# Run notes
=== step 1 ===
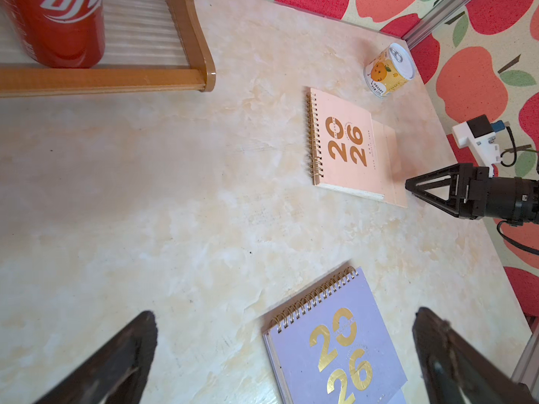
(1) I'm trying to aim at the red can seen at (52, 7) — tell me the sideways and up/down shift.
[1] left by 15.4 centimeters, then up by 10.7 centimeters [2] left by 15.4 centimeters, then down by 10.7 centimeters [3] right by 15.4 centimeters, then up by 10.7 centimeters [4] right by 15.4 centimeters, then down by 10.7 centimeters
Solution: 1
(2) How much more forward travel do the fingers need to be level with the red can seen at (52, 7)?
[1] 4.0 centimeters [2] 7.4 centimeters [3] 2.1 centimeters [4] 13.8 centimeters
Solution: 4
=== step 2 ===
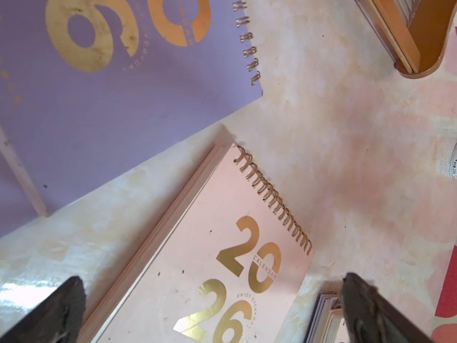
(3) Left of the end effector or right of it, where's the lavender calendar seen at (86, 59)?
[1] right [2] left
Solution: 2
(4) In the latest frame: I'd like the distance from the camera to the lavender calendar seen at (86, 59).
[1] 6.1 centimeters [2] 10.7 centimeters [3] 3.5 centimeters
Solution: 2
